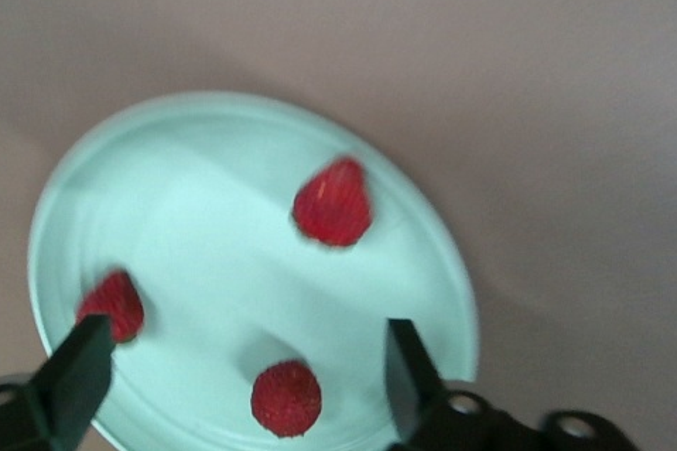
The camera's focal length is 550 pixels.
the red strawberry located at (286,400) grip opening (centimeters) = 3.1
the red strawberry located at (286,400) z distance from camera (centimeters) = 24.3
